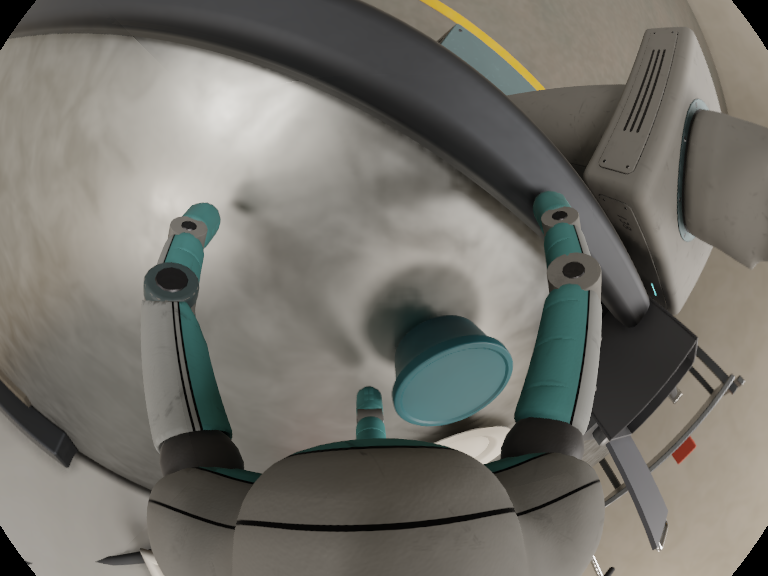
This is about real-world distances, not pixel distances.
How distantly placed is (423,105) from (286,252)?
0.415 feet

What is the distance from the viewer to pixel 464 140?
0.11 m

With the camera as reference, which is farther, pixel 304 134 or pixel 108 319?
pixel 108 319

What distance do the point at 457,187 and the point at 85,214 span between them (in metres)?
0.30

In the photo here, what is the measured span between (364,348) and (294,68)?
8.17 inches

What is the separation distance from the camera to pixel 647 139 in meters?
0.13

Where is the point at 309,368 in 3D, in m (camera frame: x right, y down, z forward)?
(-0.067, 0.073, 0.232)

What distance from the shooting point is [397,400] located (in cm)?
19.6

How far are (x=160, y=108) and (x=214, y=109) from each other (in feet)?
0.15

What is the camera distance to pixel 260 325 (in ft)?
0.66

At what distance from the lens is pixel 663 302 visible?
0.26 meters

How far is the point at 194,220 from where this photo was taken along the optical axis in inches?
4.25

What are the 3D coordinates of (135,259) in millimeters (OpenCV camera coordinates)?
(-199, -23, 153)

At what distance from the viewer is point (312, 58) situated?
0.09 metres

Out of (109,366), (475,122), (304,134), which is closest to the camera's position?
(475,122)

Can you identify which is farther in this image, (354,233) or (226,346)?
(226,346)

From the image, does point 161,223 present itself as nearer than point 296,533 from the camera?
No

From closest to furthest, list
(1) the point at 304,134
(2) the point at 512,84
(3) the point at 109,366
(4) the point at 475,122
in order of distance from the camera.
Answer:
1. (4) the point at 475,122
2. (1) the point at 304,134
3. (3) the point at 109,366
4. (2) the point at 512,84

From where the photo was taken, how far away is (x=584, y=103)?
0.763 feet

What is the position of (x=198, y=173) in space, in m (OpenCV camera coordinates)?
(-0.121, -0.075, 0.138)

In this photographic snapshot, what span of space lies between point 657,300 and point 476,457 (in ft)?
1.35

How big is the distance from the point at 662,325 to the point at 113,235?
0.55 metres

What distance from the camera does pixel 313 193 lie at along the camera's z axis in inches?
6.33
